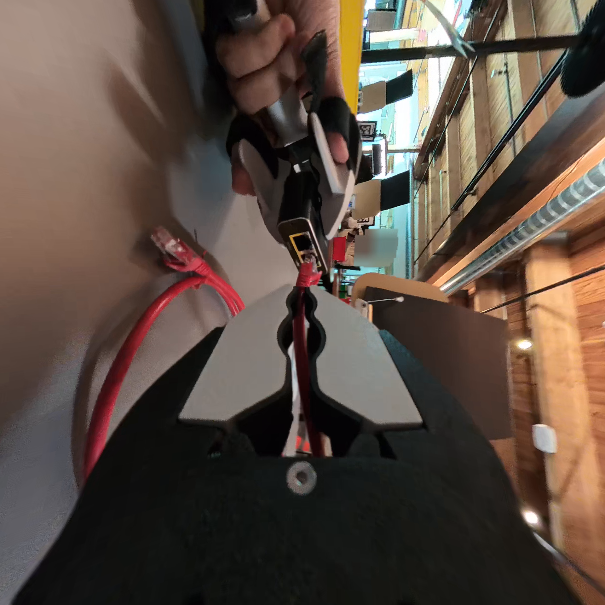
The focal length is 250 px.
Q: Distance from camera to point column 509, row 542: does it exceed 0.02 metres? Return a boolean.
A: true
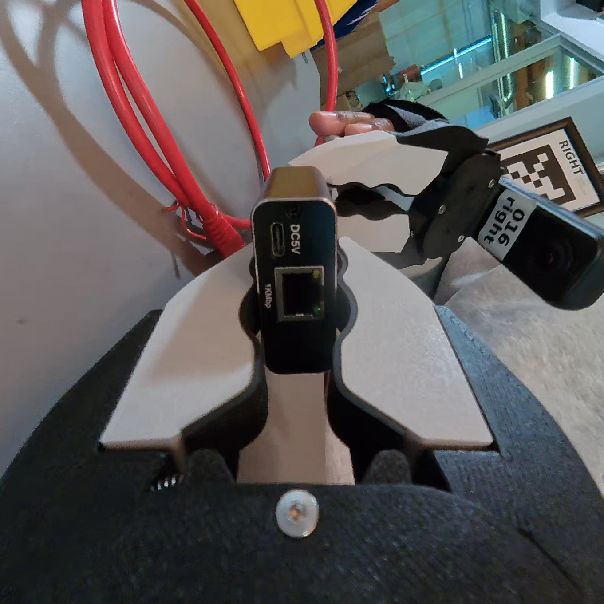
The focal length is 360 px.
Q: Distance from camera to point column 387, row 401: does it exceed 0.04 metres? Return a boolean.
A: true
